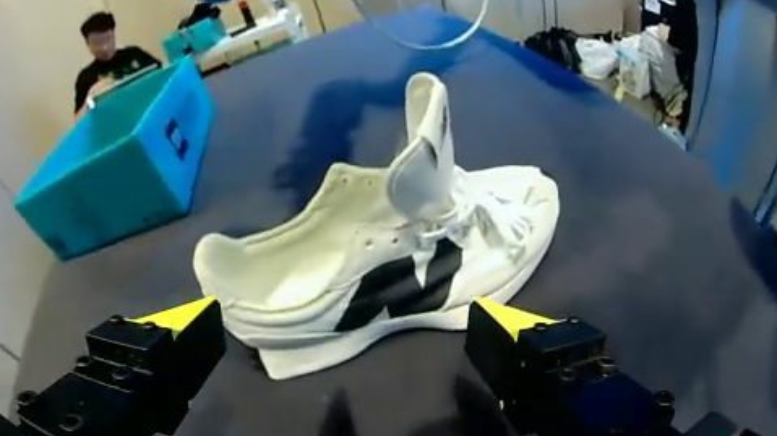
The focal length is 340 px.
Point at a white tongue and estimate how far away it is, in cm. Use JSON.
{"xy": [420, 172], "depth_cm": 16.6}
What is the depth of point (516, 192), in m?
0.236
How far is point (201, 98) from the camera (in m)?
0.660
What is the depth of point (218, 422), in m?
0.211
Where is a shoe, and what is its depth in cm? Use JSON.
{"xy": [391, 250], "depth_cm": 19.5}
